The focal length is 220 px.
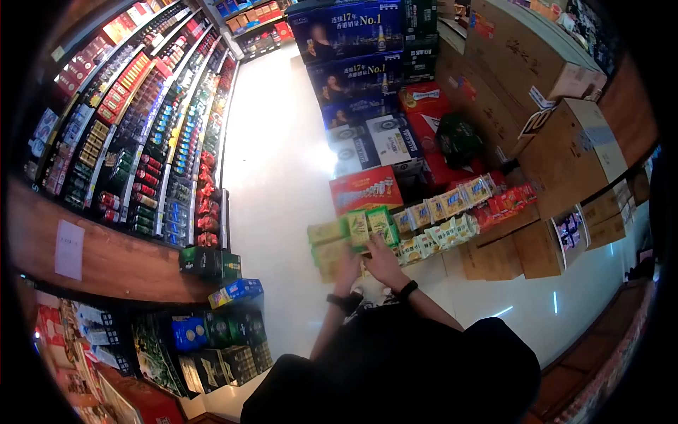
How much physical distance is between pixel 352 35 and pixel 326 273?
82.1 centimetres

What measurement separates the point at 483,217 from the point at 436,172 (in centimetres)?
30.1

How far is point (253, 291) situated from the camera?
1.49m

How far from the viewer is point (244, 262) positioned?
5.895ft

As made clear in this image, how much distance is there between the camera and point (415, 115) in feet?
3.19

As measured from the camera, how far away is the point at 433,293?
1.42 meters

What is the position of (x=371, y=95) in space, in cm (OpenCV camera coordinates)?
(14.9, -48.0, 83.6)

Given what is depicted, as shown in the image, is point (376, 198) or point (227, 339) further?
point (227, 339)

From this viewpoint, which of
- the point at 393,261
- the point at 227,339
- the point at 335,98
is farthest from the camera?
the point at 227,339

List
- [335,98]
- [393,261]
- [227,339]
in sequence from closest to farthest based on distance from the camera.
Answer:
[393,261]
[335,98]
[227,339]

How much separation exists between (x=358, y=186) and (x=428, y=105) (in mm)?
610

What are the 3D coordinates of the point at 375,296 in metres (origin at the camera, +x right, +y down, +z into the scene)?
(0.275, 0.629, 1.420)

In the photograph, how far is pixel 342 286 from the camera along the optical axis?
52.0 cm

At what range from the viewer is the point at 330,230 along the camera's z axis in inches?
28.24

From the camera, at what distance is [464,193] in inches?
24.10

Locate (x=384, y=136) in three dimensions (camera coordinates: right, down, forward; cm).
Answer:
(22.0, -32.3, 93.9)

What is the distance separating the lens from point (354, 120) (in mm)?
994

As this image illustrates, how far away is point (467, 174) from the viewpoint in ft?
2.74

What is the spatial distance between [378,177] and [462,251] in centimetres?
96.6

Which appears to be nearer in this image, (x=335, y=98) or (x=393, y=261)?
(x=393, y=261)

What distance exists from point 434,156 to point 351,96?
0.45m

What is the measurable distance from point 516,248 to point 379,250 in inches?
31.73
